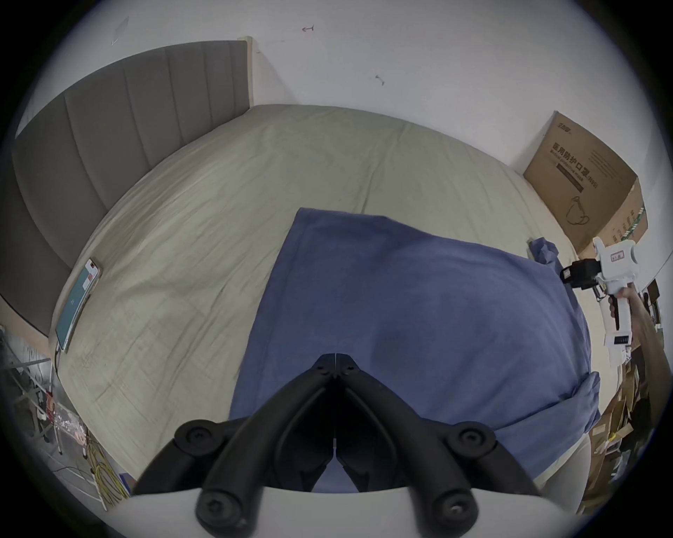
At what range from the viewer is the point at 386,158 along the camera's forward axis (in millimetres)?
388

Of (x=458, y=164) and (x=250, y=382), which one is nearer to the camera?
(x=250, y=382)

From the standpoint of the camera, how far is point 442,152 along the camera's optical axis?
49.5 centimetres

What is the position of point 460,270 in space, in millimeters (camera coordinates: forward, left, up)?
(222, -156, -1)

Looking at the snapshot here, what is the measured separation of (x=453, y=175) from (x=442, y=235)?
0.864 ft

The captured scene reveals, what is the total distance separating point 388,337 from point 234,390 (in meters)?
0.144

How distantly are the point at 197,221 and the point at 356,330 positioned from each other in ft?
0.825

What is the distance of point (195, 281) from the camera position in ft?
0.598

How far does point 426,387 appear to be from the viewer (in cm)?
14.8

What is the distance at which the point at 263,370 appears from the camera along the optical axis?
146 millimetres

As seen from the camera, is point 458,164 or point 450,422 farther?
point 458,164

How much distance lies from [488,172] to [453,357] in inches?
26.73

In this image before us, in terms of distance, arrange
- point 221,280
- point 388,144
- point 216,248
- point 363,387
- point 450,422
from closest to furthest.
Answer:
point 363,387, point 450,422, point 221,280, point 216,248, point 388,144

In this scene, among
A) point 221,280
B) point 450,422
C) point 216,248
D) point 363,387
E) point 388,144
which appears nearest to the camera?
point 363,387

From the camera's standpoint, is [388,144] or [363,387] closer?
[363,387]

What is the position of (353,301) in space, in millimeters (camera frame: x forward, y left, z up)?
(191, -16, -30)

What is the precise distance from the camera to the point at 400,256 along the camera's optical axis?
22.3 cm

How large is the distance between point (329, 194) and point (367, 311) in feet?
0.610

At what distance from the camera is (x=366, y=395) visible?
0.218 feet

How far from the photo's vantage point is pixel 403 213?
27.9 cm

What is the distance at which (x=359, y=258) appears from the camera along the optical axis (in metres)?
0.220

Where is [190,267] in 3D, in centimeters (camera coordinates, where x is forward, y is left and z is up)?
(19.0, 16.9, 0.3)

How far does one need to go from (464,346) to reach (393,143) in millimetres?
513
